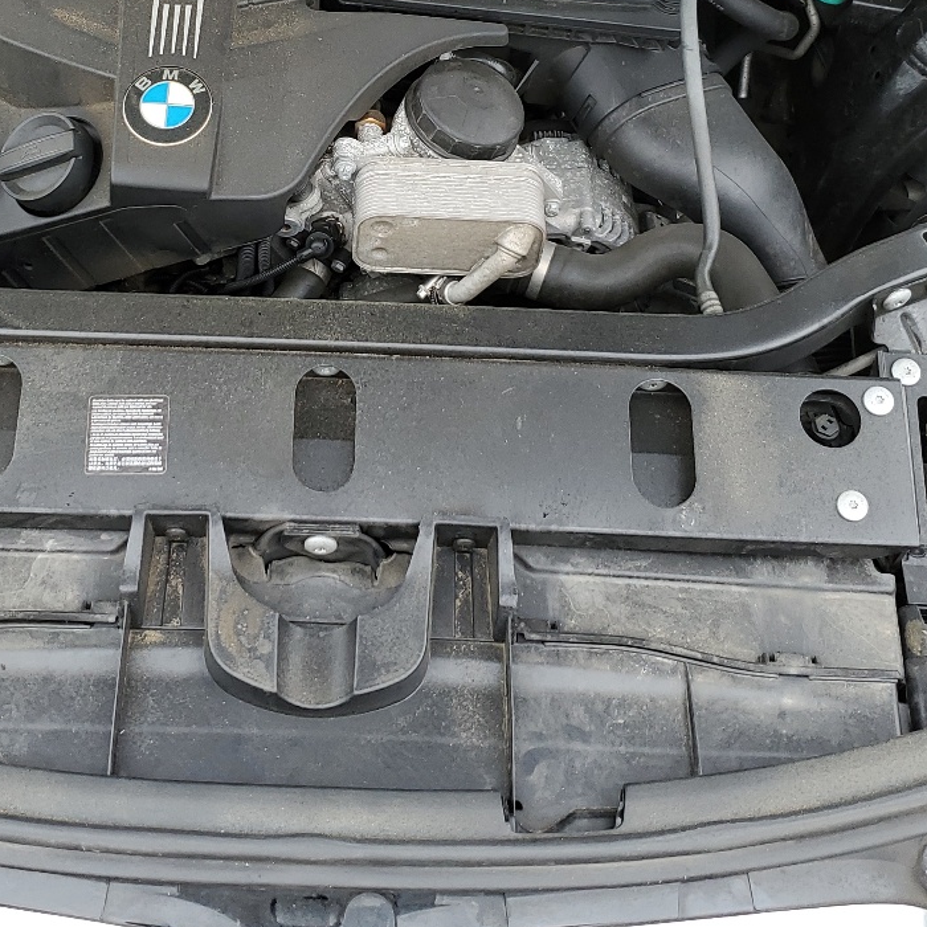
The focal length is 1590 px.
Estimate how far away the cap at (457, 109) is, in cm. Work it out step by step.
Edges: (405, 108), (524, 108)
Actual size ≈ 8.8 cm
Apparent size = 524 − 405 = 119 px
Distance from the camera = focal length × actual size / apparent size = 1590 × 8.8 / 119 = 117.6 cm
